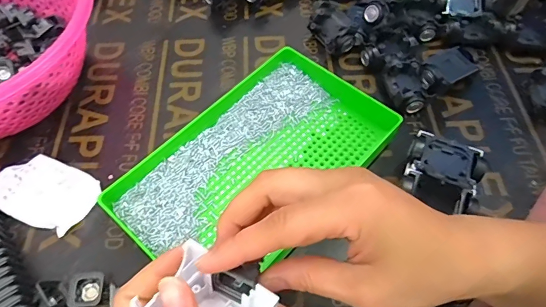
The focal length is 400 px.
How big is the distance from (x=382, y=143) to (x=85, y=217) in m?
0.288

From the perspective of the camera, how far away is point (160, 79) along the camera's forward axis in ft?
1.486

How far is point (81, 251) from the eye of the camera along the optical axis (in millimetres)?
349

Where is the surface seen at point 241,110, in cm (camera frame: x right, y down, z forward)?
(-3.2, -4.4, 40.1)

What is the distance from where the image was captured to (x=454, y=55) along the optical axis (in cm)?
43.7

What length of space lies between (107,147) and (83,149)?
0.023 meters

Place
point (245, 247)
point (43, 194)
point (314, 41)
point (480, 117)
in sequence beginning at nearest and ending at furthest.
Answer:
point (245, 247) < point (43, 194) < point (480, 117) < point (314, 41)

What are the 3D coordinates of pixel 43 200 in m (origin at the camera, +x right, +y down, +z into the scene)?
(-0.212, 0.043, 0.366)

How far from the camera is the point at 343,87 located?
398 mm

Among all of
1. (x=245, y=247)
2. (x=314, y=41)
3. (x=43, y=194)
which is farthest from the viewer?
(x=314, y=41)

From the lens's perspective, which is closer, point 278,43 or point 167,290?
point 167,290

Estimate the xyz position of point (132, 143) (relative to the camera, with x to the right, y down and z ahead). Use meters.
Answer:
(-0.145, -0.010, 0.409)

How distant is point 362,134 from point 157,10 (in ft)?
1.029

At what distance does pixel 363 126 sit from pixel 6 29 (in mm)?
425

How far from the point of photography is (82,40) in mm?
404

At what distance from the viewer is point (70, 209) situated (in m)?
0.365

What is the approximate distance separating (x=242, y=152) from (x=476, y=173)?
208mm

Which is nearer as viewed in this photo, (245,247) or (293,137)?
(245,247)

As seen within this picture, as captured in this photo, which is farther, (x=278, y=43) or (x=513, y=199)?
(x=278, y=43)

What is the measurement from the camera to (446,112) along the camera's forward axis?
420 millimetres

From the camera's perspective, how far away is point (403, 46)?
447mm

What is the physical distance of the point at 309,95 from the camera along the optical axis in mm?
414

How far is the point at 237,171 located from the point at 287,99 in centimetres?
9.4
